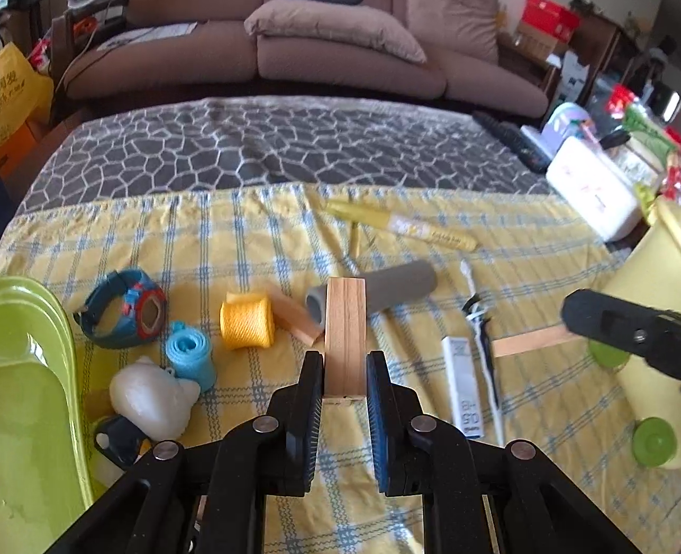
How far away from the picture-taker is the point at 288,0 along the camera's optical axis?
742 millimetres

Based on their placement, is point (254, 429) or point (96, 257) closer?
point (254, 429)

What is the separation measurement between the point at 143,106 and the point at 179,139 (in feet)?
2.162

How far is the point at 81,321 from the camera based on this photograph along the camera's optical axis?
163 mm

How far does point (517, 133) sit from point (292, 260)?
22.87 inches

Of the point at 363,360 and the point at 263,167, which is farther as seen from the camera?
the point at 263,167

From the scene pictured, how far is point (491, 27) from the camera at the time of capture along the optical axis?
1.186 meters

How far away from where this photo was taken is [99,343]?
6.39 inches

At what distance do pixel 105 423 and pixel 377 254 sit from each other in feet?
0.755

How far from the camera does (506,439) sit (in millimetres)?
186

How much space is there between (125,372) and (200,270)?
0.346 feet

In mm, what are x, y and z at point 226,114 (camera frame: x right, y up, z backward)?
(-154, 220, -386)

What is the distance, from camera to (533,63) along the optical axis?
45.23 inches

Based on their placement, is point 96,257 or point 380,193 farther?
point 380,193

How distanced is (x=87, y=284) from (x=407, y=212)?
0.294 m

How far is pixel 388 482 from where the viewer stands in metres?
0.068

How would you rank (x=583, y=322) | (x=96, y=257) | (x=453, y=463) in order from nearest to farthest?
(x=453, y=463), (x=583, y=322), (x=96, y=257)

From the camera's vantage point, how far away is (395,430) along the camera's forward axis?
0.079 meters

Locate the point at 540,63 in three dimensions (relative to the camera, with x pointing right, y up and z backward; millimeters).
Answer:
(965, 1036, -1110)

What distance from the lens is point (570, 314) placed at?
11.3 cm

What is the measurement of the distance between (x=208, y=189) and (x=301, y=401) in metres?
0.256

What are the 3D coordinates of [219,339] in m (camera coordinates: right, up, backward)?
(-0.077, -0.040, -0.196)

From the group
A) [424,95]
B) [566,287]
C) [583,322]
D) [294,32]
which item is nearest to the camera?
[583,322]
